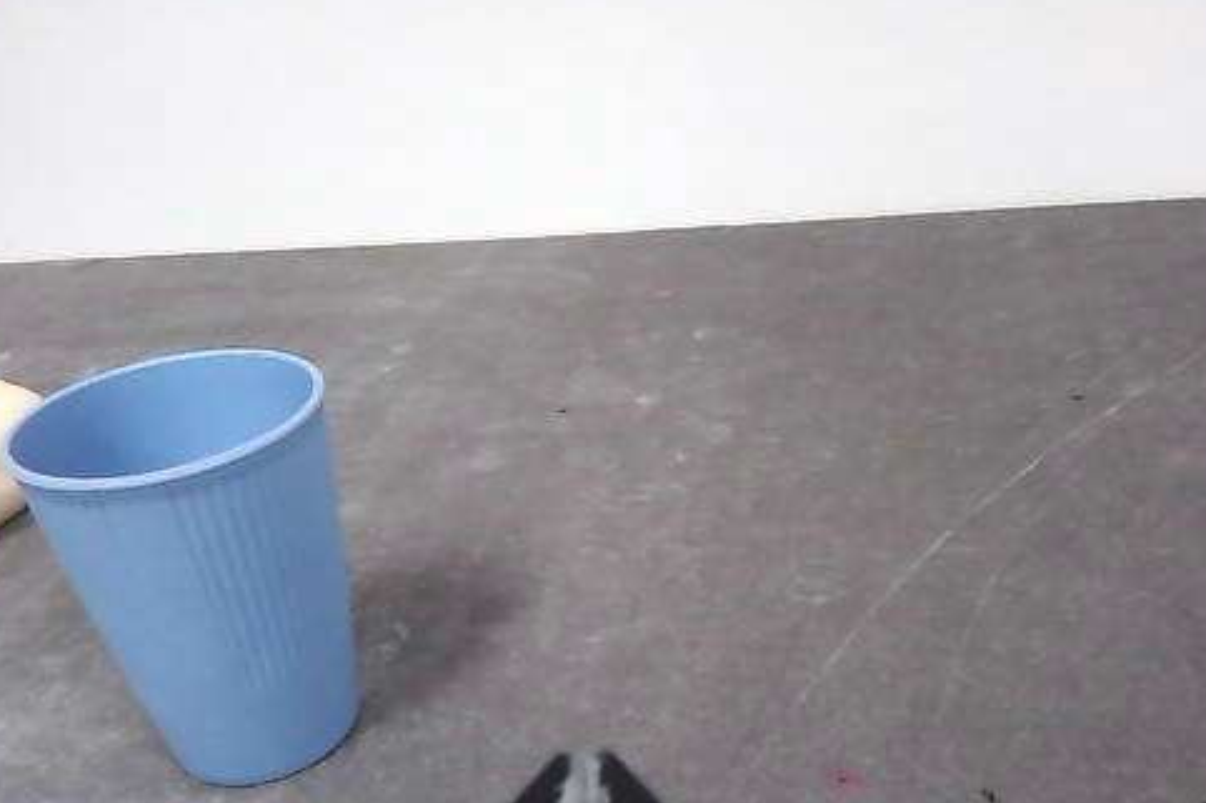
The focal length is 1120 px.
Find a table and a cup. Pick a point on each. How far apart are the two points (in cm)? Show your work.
Table: pixel (969, 594), depth ≈ 36.3 cm
Cup: pixel (206, 569), depth ≈ 26.6 cm
Offset across the image ≈ 21.3 cm
Depth offset = 36.3 - 26.6 = 9.7 cm
Total distance = √(offset across the image² + depth offset²) = √(21.3² + 9.7²) = 23.4 cm
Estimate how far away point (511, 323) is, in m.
0.629
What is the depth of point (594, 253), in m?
0.720
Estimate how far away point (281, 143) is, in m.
0.764
